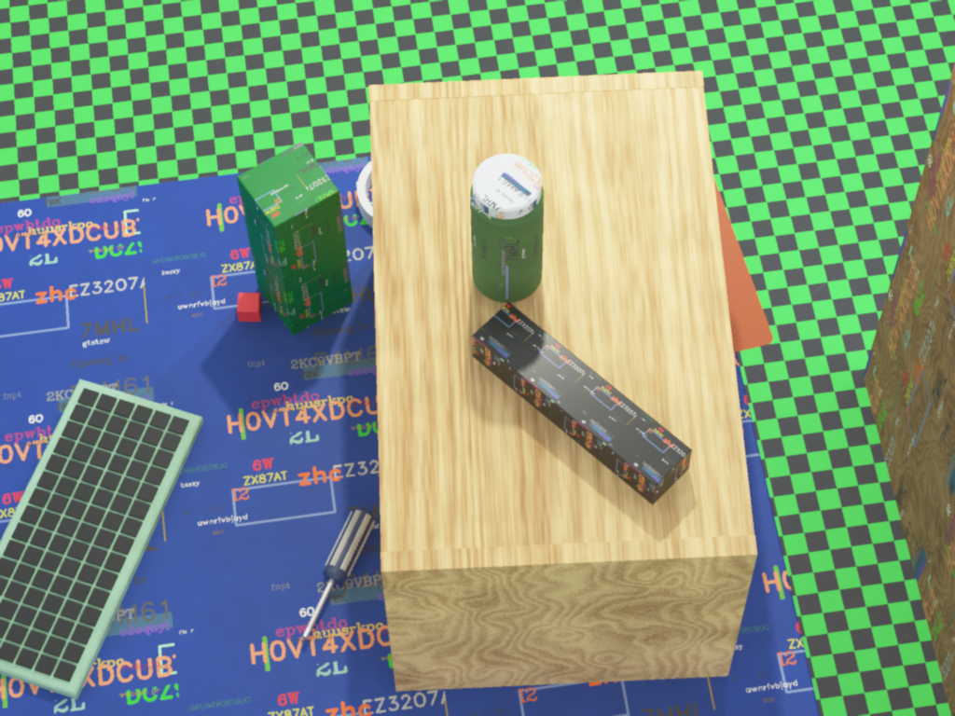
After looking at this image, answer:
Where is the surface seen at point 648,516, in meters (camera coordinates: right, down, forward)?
(0.139, 0.129, 1.814)

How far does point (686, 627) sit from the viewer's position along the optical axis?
1928mm

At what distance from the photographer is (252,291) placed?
2240 mm

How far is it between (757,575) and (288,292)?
0.52 meters

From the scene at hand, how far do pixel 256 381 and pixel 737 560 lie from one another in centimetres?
59.2

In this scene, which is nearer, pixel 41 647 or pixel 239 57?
pixel 41 647

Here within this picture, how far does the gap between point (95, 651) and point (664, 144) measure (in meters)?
0.69

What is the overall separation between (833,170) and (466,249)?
1281mm

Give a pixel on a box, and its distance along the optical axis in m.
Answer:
(297, 237), 2.074 m

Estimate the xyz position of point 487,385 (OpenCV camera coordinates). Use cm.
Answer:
(0.8, 2.3, 187.5)

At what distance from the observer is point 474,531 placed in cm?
181.0

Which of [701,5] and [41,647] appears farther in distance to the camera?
[701,5]

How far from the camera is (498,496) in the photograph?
1.82m

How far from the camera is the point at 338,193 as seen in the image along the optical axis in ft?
6.75

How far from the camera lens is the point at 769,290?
301.2cm

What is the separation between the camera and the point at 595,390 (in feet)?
6.00

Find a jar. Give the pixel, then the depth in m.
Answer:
(506, 227), 1.801 m

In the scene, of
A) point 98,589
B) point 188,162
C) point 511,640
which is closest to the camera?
point 511,640

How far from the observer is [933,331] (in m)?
2.57
